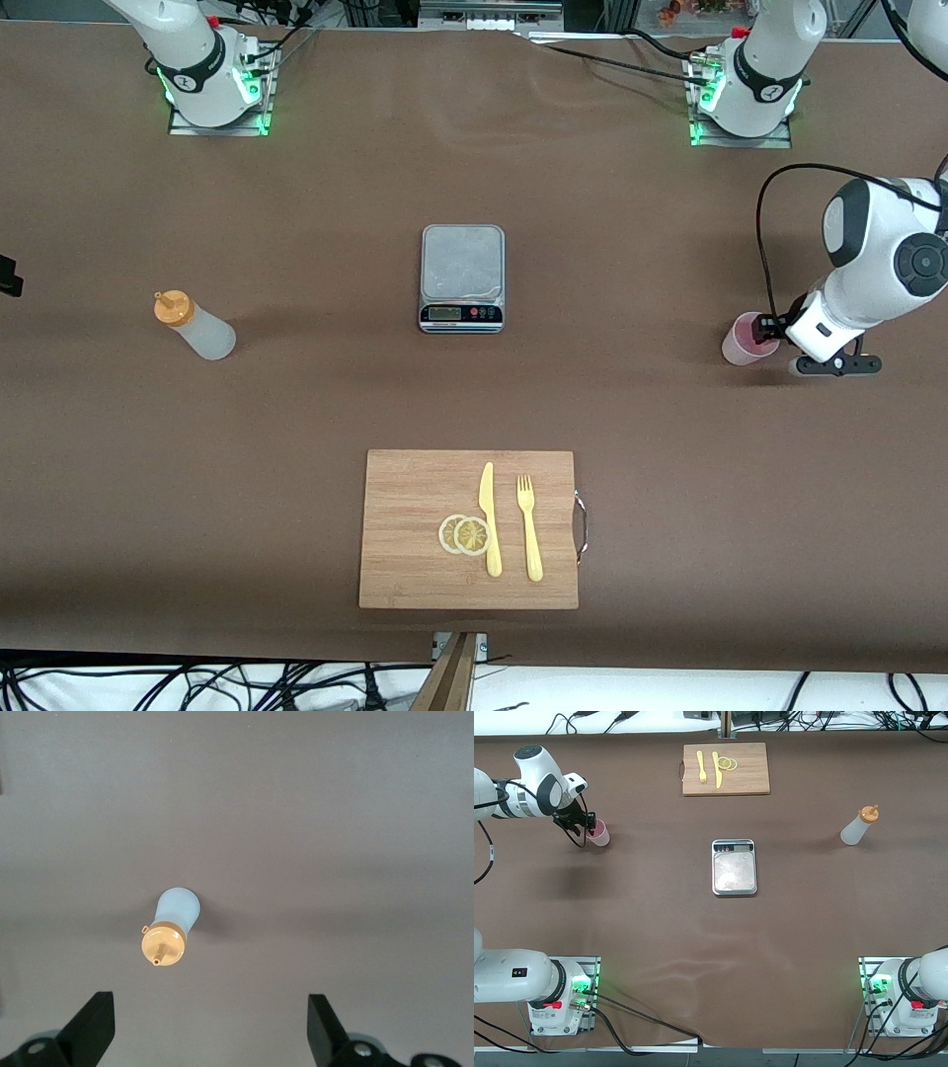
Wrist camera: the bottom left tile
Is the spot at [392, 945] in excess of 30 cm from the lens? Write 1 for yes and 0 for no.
1

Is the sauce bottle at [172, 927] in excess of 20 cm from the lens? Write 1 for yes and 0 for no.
1

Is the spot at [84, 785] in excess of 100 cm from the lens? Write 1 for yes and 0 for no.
0

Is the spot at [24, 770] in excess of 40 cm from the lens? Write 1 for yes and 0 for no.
1

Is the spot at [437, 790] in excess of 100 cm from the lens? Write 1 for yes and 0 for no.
0

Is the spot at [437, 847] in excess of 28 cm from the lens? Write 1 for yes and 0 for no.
1

